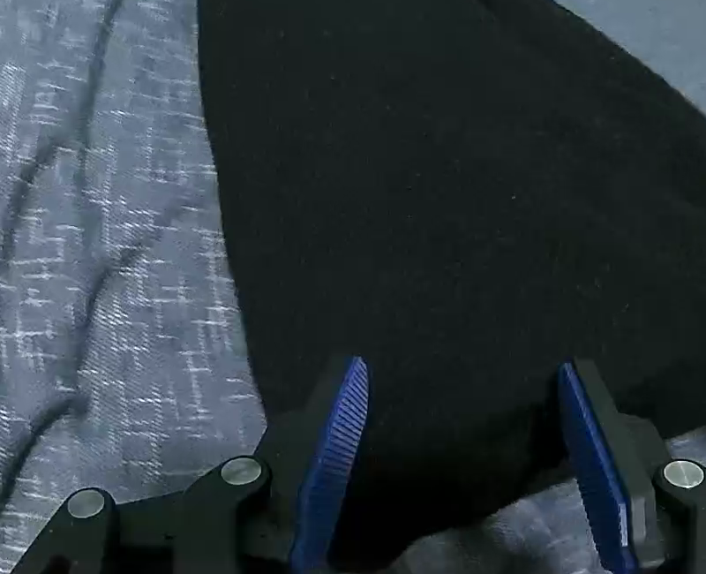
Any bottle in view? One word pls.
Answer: No
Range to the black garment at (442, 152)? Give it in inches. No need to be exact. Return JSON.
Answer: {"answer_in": 7}
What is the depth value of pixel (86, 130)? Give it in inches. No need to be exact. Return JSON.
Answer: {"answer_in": 6}
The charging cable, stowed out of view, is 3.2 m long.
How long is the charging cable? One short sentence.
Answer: The charging cable is 3.2 m long.
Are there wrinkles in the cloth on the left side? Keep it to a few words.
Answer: Yes, several dark creases.
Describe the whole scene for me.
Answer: A large piece of black fabric lies over a wrinkled blue-grey cloth with pale, broken streaks woven in. Two gripper fingers with ribbed blue pads reach in from the bottom, spread apart over the black fabric. A plain grey-blue area shows in the top right corner.
